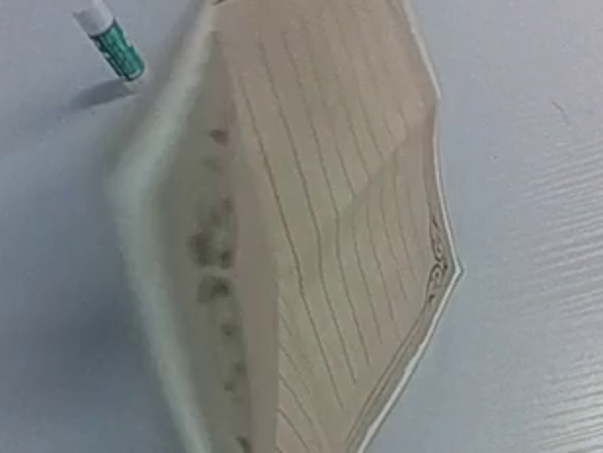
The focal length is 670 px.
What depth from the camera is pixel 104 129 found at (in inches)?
16.88

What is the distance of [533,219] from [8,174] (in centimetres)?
34.3

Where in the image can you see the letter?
(338, 196)

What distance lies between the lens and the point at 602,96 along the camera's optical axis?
1.141 feet

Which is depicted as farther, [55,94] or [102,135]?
[55,94]

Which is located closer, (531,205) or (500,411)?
(500,411)

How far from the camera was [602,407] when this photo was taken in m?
0.273

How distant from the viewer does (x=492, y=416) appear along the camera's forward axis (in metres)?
0.284

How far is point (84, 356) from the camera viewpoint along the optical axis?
0.352 metres

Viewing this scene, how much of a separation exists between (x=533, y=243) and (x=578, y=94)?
9.9 cm

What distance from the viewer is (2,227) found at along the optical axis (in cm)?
41.5

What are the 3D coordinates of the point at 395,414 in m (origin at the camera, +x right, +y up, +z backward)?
(0.044, -0.086, -0.296)

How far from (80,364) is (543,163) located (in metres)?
0.275

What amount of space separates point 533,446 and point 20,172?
367mm

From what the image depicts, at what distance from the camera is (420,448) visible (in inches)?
11.26

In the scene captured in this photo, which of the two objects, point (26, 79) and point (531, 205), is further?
point (26, 79)

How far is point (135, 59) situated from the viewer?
42.0 cm

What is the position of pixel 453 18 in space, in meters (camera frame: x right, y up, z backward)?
(0.096, 0.131, -0.398)
